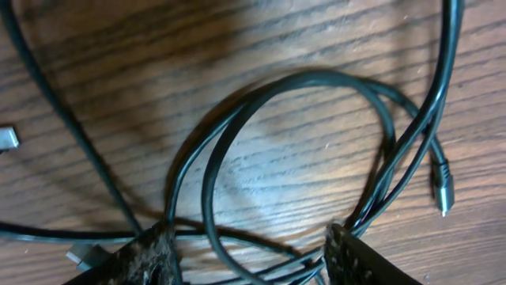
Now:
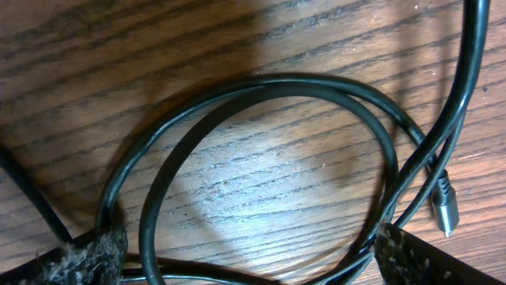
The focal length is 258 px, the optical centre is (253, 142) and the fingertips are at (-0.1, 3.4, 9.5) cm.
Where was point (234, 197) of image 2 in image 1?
[252, 171]
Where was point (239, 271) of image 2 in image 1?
[259, 237]
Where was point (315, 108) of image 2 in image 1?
[321, 97]
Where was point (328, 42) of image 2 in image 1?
[334, 43]
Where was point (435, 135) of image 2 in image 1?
[416, 125]
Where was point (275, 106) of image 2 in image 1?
[289, 95]
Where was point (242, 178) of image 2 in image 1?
[259, 154]
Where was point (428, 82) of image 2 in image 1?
[414, 78]
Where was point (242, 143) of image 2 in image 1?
[261, 125]
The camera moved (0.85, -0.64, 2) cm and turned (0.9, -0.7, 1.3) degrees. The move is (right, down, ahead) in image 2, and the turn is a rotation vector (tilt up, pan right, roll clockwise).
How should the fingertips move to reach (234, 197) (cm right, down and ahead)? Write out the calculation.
Same point in image 1: (252, 171)
Lens distortion: small
With the camera's turn undone = (252, 171) rotated by (-0.9, 0.7, -1.3) degrees = (256, 175)
Disparity in x = 256 - 234 = 22 px
Pixels from centre = 256 - 253 = 3 px
Depth = (focal length * move right - pixels from centre * move ahead) / disparity = (258 * 0.85 - 3 * 2) / 22 = (219.3 - 6) / 22 = 213.3 / 22 = 9.7 cm
Right of the camera = (x - centre x) * depth / focal length = (234 - 253) * 9.7 / 258 = -0.7 cm
Down from the camera = (y - centre y) * depth / focal length = (197 - 142) * 9.7 / 258 = 2.1 cm
From the fingertips = (right, down, depth) - fingertips = (-0.7, 2.1, 9.7) - (-0.1, 3.4, 9.5) = (-0.6, -1.3, 0.2) cm
Would the fingertips close on that exact spot? maybe
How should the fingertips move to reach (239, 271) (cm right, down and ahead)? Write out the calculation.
Same point in image 1: (259, 237)
Lens distortion: small
With the camera's turn undone = (259, 237) rotated by (-0.9, 0.7, -1.3) degrees = (264, 241)
Disparity in y = 241 - 271 = -30 px
Pixels from centre = 241 - 142 = 99 px
Depth = (focal length * move down - pixels from centre * move ahead) / disparity = (258 * (-0.64) - 99 * 2) / (-30) = (-165.12 - 198) / (-30) = -363.12 / (-30) = 12.1 cm
Right of the camera = (x - centre x) * depth / focal length = (239 - 253) * 12.1 / 258 = -0.7 cm
Down from the camera = (y - centre y) * depth / focal length = (271 - 142) * 12.1 / 258 = 6.0 cm
From the fingertips = (right, down, depth) - fingertips = (-0.7, 6.0, 12.1) - (-0.1, 3.4, 9.5) = (-0.6, 2.6, 2.6) cm
Would the fingertips close on that exact spot? no
